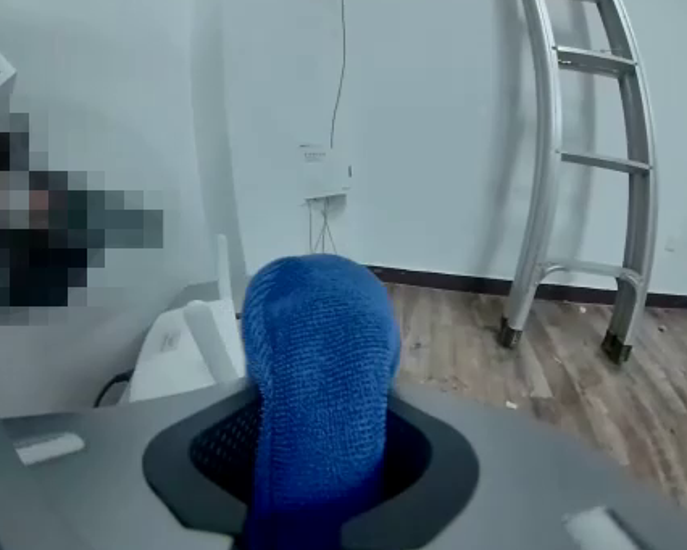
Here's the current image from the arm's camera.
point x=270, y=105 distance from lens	56.8cm
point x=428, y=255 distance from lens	117.1cm
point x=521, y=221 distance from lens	97.6cm
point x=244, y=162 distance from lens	51.8cm
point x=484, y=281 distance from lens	112.5cm
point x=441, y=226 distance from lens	110.1cm
